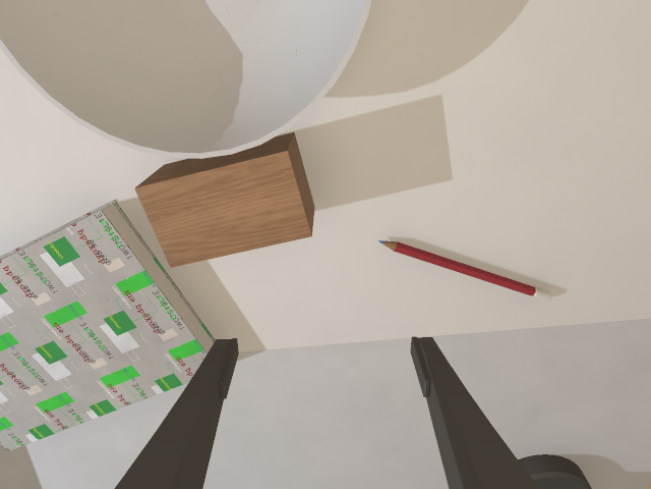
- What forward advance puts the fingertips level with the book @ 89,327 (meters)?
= 0.152
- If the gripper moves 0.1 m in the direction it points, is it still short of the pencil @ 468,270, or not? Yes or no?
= yes
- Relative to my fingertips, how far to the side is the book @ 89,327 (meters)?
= left by 0.175
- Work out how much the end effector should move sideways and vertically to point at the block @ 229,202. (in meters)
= left by 0.054, up by 0.014
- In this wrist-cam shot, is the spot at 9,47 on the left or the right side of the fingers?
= left
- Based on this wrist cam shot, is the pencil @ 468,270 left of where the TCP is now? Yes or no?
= no
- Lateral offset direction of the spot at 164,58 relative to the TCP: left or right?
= left
